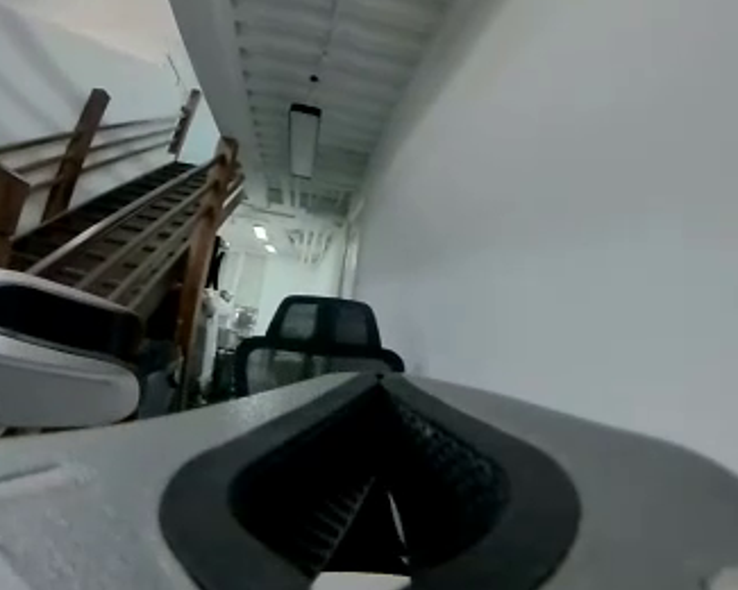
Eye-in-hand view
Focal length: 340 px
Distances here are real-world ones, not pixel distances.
> Please estimate how far pixel column 443, row 153 lies from pixel column 405, row 305.
0.65 m.
> Please estimate how far pixel column 534, row 128 lies from pixel column 428, row 60.
1.21 m.
> Please estimate how far pixel column 250, row 386 lies from pixel column 296, row 121.
1.67 m.
> How much farther from the viewer is pixel column 428, row 60 than pixel column 443, row 153?
0.30 m.
> Depth reading at pixel column 250, row 386?
1.03 m.
> Which of pixel column 296, row 121 and pixel column 534, row 128 is at the greater distance from the camera?
Pixel column 296, row 121.
> What distance separates pixel column 153, row 212 from the camera?
2.19 m.
> I'd like the distance from the camera to pixel column 405, row 305.
1.46 m.
